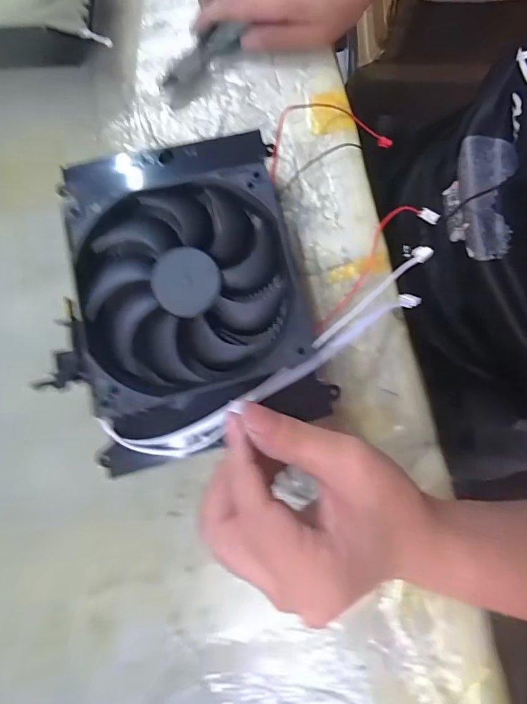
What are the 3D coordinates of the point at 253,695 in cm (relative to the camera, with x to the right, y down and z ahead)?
(-0.3, 20.2, 34.1)

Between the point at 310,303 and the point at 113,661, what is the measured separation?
26.4 centimetres

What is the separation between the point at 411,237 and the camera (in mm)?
360

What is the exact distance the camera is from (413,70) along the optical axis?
0.607 metres

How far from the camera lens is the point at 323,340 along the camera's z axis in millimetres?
257

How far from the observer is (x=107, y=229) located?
0.233 m

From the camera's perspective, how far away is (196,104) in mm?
303

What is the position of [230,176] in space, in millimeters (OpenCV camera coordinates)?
(-19, -109, 231)

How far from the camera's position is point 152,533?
1.106ft

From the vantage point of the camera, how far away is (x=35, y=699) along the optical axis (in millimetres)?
348

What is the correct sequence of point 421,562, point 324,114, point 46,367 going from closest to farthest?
1. point 421,562
2. point 324,114
3. point 46,367

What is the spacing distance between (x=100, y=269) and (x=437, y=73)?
69.7 cm

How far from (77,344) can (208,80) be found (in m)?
0.231

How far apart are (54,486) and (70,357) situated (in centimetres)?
14.2

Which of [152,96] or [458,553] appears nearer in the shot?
[458,553]

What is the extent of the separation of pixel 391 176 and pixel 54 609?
0.467m

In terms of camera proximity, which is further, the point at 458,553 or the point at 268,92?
the point at 268,92

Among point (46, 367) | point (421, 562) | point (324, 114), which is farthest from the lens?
point (46, 367)

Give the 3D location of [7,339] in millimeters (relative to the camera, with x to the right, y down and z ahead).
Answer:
(-190, -20, 334)

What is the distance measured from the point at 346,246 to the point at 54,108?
0.887 feet

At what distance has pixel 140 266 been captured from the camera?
0.236 metres

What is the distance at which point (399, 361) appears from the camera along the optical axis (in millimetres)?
313

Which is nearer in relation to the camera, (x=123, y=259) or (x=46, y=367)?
(x=123, y=259)
